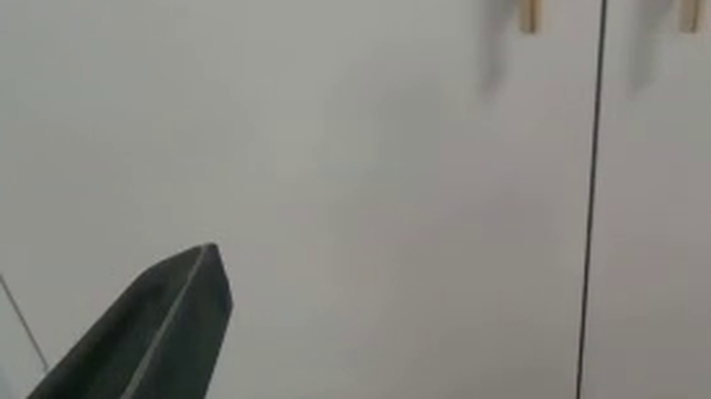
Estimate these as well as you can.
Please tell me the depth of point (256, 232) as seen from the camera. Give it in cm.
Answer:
57 cm.
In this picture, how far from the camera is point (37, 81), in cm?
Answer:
The camera is 52 cm from point (37, 81).
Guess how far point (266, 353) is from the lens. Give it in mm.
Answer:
I'd say 633 mm.
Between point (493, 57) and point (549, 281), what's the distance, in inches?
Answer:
Roughly 7 in in a straight line.
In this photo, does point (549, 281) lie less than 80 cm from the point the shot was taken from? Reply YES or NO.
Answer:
YES
